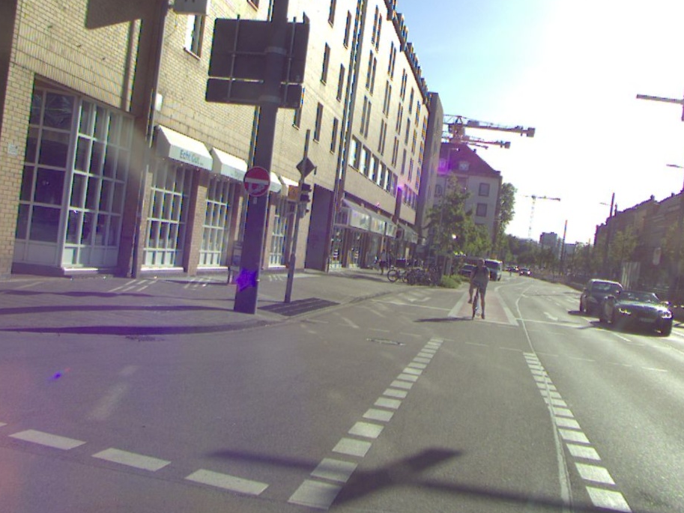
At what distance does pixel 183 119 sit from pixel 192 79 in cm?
118

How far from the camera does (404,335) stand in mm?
16072

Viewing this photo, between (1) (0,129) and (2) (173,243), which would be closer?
(1) (0,129)

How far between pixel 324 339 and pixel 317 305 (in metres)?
7.25

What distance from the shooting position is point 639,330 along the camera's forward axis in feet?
90.9

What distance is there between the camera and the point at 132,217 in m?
18.3

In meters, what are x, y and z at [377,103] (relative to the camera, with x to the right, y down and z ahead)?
(2.42, -10.14, 51.05)

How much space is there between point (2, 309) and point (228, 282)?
11.4 meters

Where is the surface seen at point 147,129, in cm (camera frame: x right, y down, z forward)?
(-489, -308, 1833)

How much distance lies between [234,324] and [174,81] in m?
8.96

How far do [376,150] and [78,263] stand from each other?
3813 centimetres

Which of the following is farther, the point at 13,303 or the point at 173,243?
the point at 173,243

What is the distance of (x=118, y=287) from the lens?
15.9m

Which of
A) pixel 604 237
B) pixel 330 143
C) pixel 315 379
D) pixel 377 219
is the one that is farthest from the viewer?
pixel 604 237

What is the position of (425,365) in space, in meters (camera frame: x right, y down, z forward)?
(1.29, 1.64, 11.66)

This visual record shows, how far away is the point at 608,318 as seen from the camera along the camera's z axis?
94.7ft

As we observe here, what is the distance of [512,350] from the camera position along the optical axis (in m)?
15.7

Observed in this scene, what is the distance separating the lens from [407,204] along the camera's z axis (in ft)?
258

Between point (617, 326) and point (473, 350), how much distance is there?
46.3 feet

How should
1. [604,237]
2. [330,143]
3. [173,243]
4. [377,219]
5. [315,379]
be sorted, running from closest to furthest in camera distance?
[315,379]
[173,243]
[330,143]
[377,219]
[604,237]

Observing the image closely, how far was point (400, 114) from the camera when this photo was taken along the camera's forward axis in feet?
205

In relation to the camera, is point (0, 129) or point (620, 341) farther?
point (620, 341)

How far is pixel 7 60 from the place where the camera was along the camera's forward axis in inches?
513
